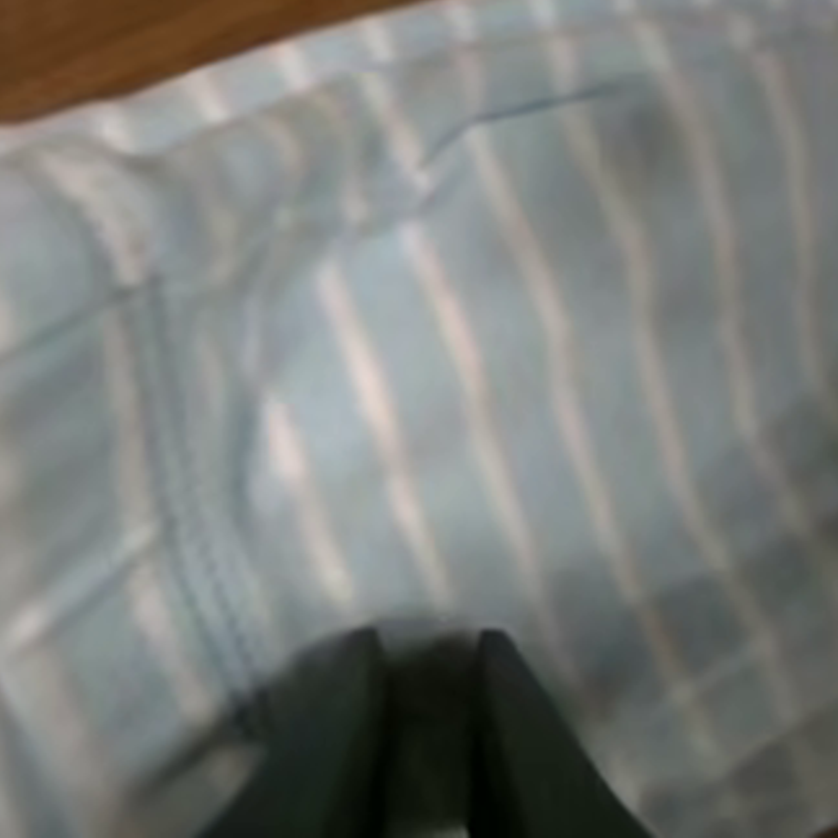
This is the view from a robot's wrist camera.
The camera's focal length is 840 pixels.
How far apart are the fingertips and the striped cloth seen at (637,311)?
5.0 cm
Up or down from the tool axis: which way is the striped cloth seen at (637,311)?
up
